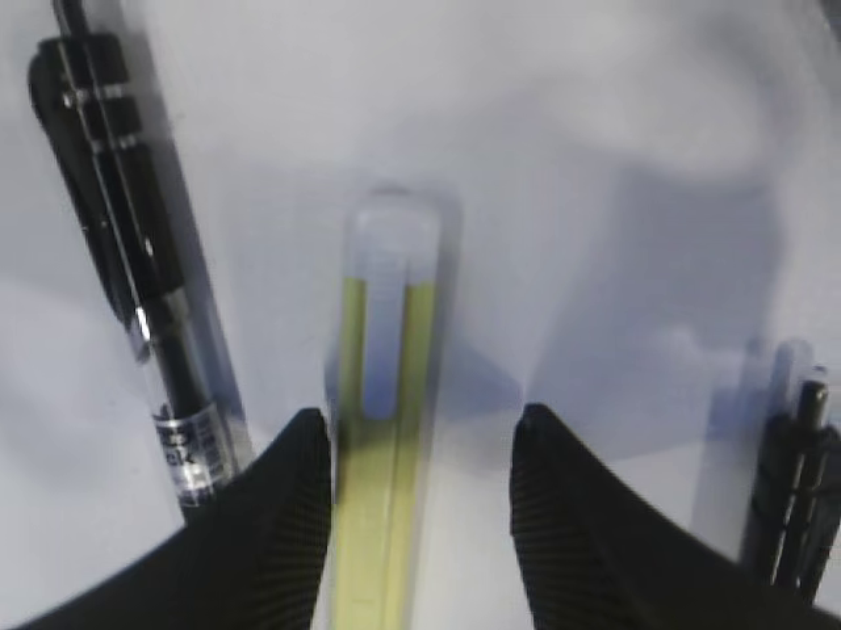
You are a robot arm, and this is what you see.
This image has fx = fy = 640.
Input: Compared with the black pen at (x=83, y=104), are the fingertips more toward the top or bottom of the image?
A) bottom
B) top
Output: A
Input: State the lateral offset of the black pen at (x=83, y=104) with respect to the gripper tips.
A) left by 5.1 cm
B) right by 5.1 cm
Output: A
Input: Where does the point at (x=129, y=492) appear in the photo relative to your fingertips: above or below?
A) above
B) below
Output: B
